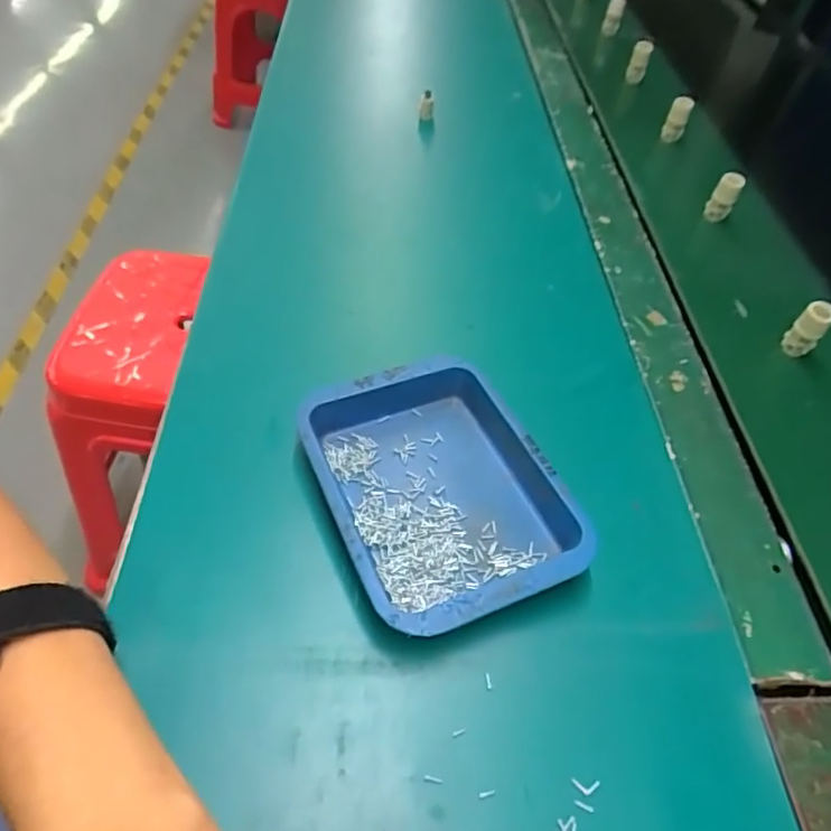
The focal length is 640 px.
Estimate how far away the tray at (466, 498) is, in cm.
35.1
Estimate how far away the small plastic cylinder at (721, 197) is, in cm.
58.1
